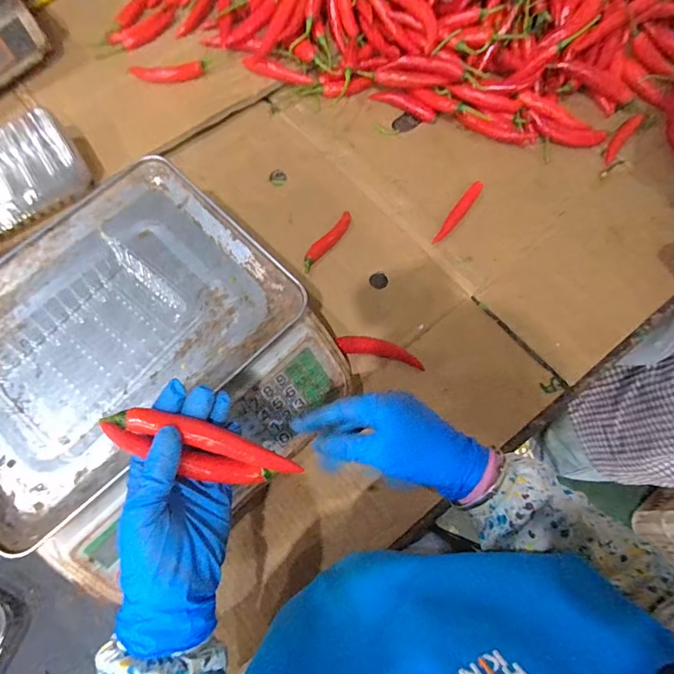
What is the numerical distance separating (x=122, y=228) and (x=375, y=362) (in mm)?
305

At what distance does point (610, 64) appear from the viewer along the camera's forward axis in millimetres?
674

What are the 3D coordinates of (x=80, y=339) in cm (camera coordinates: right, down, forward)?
(-23.7, 0.2, 38.0)

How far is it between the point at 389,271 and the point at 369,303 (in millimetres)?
52

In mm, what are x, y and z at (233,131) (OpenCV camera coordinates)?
(-147, -279, 622)

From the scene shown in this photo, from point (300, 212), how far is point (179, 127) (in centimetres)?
21.0

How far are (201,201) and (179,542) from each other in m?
0.317

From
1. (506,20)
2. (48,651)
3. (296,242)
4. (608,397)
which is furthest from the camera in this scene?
(608,397)

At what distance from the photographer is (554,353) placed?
1.737ft

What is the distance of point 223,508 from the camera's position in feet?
0.999

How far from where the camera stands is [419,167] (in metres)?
0.627

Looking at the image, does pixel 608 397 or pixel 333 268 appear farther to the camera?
pixel 608 397

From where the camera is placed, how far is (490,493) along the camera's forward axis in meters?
0.338

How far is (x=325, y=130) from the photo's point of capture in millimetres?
636

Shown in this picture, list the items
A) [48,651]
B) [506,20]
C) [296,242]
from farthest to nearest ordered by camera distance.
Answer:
[506,20] → [296,242] → [48,651]

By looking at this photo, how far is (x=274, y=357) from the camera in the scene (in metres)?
0.414

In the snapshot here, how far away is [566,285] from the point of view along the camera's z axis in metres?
0.562

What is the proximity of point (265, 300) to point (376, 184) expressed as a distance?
10.98 inches

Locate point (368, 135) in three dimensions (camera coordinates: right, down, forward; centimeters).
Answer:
(3.6, -27.0, 63.6)

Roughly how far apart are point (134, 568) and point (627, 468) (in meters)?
0.750

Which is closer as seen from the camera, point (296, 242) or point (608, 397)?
point (296, 242)

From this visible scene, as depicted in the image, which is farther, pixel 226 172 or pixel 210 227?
pixel 226 172

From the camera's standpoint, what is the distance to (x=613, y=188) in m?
0.631
